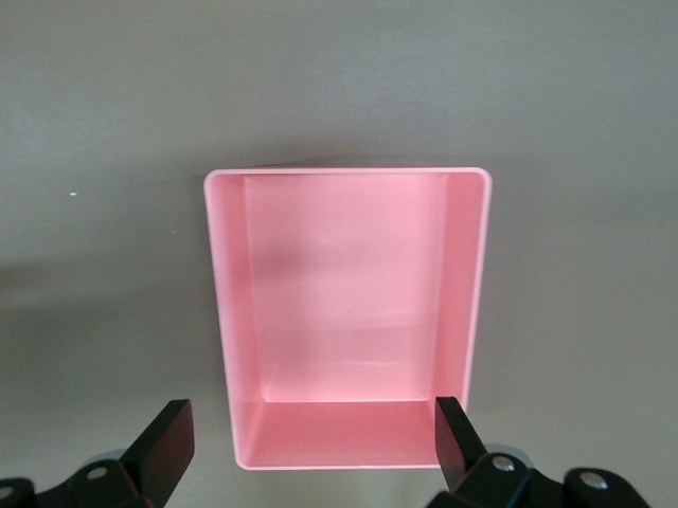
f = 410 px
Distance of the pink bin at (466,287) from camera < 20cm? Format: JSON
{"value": false}
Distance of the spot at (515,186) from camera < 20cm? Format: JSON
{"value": false}
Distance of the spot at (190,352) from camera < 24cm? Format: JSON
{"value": false}
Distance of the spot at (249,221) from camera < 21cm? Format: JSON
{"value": false}
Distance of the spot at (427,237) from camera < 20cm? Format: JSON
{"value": false}
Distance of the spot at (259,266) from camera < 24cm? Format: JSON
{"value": false}
